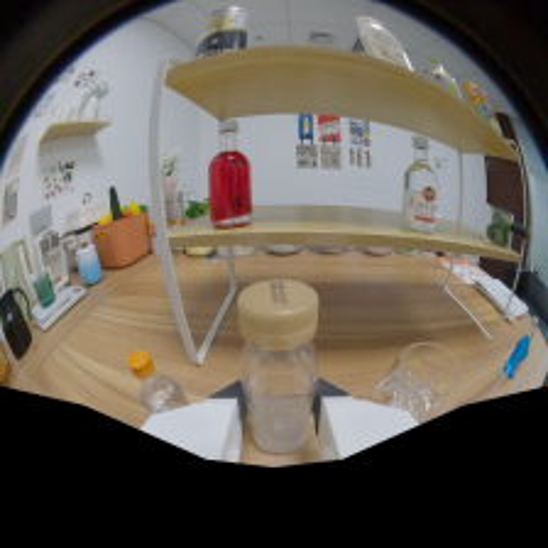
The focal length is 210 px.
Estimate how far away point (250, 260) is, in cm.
56.1
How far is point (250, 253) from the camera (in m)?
0.594
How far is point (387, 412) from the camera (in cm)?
6.7
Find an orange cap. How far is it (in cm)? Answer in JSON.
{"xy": [143, 363], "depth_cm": 11.5}
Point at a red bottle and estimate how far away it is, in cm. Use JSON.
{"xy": [231, 184], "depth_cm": 16.2}
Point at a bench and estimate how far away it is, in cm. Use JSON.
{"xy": [111, 355], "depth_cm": 22.7}
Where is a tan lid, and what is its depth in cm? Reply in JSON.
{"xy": [277, 309], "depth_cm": 8.1}
